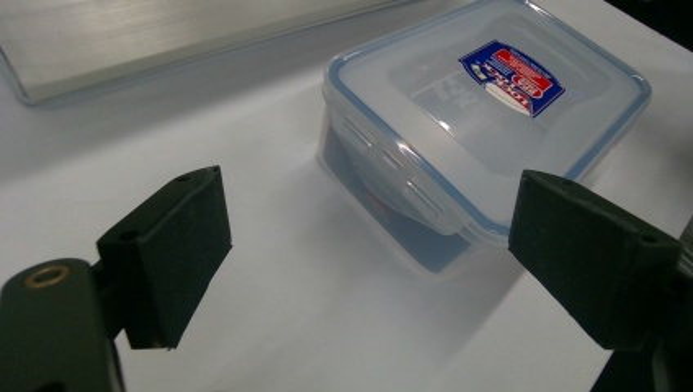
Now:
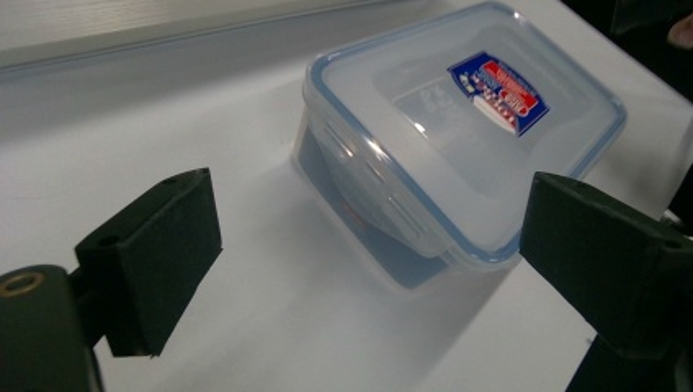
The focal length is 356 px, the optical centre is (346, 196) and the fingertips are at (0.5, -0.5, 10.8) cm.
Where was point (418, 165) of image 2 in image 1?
[434, 151]
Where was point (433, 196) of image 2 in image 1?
[450, 178]
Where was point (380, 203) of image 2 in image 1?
[399, 188]
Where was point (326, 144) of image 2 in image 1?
[346, 137]
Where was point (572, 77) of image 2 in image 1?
[590, 57]
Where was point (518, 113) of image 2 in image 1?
[532, 96]
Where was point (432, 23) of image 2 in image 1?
[444, 18]
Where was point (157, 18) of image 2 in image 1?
[190, 39]
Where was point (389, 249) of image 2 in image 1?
[414, 235]
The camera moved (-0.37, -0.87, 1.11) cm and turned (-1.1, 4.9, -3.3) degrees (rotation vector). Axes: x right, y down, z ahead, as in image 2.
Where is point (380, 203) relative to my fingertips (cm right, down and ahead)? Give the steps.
Match in image 1: (399, 188)
Lens distortion: small
Without the rotation = (399, 188) rotated by (1.1, -4.9, 3.3) degrees = (369, 183)
Shift in y = 183 − 203 = -20 px
Pixels from centre = 183 − 196 = -13 px
Depth = (focal length × move down − pixels from centre × move ahead) ÷ shift = (356 × (-0.87) − (-13) × 1.11) ÷ (-20) = (-309.72 − (-14.43)) ÷ (-20) = -295.29 ÷ (-20) = 14.8 cm
Right of the camera = (x − centre x) × depth ÷ focal length = (380 − 346) × 14.8 ÷ 356 = 1.4 cm
Down from the camera = (y − centre y) × depth ÷ focal length = (203 − 196) × 14.8 ÷ 356 = 0.3 cm
From the fingertips = (right, down, depth) − fingertips = (1.4, 0.3, 14.8) − (0.5, -0.5, 10.8) = (0.9, 0.8, 4.0) cm
Would closing now pinch that exact spot? no
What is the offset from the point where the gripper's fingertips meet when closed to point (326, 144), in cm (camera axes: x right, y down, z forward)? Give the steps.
Match in image 1: (346, 137)
Lens distortion: small
Without the rotation = (346, 137) rotated by (1.1, -4.9, 3.3) degrees = (319, 129)
Shift in y = 129 − 144 = -15 px
Pixels from centre = 129 − 196 = -67 px
Depth = (focal length × move down − pixels from centre × move ahead) ÷ shift = (356 × (-0.87) − (-67) × 1.11) ÷ (-15) = (-309.72 − (-74.37)) ÷ (-15) = -235.35 ÷ (-15) = 15.7 cm
Right of the camera = (x − centre x) × depth ÷ focal length = (326 − 346) × 15.7 ÷ 356 = -0.9 cm
Down from the camera = (y − centre y) × depth ÷ focal length = (144 − 196) × 15.7 ÷ 356 = -2.3 cm
From the fingertips = (right, down, depth) − fingertips = (-0.9, -2.3, 15.7) − (0.5, -0.5, 10.8) = (-1.4, -1.8, 4.9) cm
Would closing now pinch that exact spot? no
